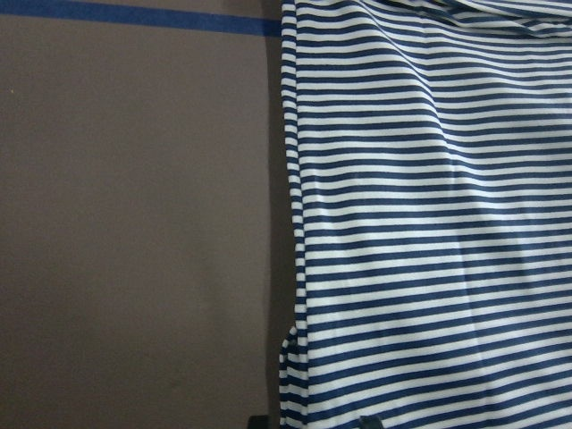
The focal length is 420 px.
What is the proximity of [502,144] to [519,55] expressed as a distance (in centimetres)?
6.2

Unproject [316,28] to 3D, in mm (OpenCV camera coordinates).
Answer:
(16, -100, 221)

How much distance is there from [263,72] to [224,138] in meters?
0.04

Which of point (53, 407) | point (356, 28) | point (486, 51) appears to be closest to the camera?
point (53, 407)

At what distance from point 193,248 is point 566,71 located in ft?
0.81

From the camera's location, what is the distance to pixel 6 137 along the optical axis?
18.1 centimetres

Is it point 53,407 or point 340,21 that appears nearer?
point 53,407

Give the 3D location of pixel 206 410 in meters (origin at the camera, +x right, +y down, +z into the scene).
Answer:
(-0.033, 0.080, 0.171)

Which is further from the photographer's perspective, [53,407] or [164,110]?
[164,110]

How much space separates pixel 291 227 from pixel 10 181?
0.406 ft

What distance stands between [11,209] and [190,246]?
0.248 ft

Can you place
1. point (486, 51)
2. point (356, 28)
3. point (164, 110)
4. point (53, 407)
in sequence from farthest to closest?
point (486, 51) → point (356, 28) → point (164, 110) → point (53, 407)

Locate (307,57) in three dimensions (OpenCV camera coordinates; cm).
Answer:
(1.1, -8.4, 21.8)

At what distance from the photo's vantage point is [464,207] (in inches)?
8.53

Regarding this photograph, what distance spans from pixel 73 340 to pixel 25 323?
0.79 inches

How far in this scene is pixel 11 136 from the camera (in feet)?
0.59

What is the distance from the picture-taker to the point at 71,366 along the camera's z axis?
16.6 cm

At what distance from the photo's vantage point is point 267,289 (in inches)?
7.40

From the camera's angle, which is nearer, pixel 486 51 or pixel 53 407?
pixel 53 407

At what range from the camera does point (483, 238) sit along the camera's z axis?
0.22 meters

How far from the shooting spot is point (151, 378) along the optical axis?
0.17 m

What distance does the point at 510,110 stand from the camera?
238 millimetres

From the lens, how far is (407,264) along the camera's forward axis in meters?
0.20
